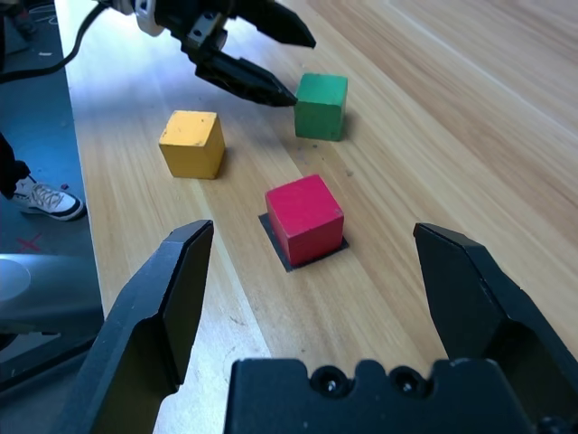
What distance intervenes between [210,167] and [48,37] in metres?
2.348

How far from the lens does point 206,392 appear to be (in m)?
0.209

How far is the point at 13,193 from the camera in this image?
1.255m

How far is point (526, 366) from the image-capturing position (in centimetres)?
7.7

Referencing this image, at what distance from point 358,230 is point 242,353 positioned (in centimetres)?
11.9

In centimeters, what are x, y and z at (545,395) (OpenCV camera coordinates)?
(5.3, 3.6, 7.2)

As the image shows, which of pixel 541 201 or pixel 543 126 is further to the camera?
pixel 543 126

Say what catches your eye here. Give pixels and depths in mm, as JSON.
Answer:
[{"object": "red block", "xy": [305, 217], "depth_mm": 229}]

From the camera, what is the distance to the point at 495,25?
40.6cm

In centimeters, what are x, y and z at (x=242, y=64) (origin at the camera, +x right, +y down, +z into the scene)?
(-3.1, -11.3, 26.3)

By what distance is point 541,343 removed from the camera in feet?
0.243

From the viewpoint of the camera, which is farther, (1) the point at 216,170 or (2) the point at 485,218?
(1) the point at 216,170

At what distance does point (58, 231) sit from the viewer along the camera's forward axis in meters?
1.240

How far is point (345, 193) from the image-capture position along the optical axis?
0.933 ft

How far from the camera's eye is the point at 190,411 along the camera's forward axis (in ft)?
0.668

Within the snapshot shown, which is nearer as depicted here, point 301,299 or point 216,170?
point 301,299

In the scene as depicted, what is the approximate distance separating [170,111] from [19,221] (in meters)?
1.254

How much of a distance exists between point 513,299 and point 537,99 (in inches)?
12.99
